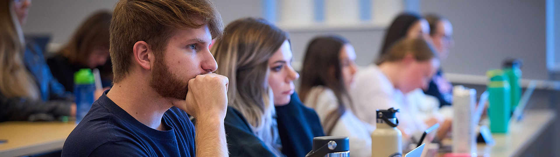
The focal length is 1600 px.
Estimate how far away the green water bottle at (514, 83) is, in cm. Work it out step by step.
Endpoints: (507, 59), (514, 109)
Actual size ≈ 20.2 cm
Apparent size = √((514 − 507)² + (109 − 59)²) = 50 px
Distance from the camera = focal length × actual size / apparent size = 1600 × 20.2 / 50 = 646.4 cm
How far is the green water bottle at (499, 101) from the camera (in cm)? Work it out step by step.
Endpoints: (498, 69), (499, 133)
Actual size ≈ 22.8 cm
Apparent size = √((499 − 498)² + (133 − 69)²) = 64 px
Distance from the camera = focal length × actual size / apparent size = 1600 × 22.8 / 64 = 570.0 cm
